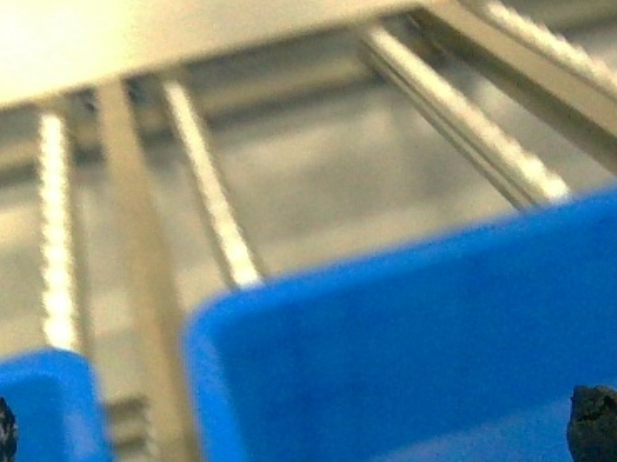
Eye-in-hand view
From the viewpoint of this photo, the surface at 487,0 is 99cm away.
From the look of it, the surface at 215,104 is 92cm from the camera.
Depth comparison of the surface at 77,162 and the surface at 285,391: the farther is the surface at 77,162.
The range from the camera to the surface at 464,399 is 40cm.
From where the picture was taken, the surface at 149,82 is about 90cm away.
The z-distance from the camera to the surface at 369,110 is 100cm.
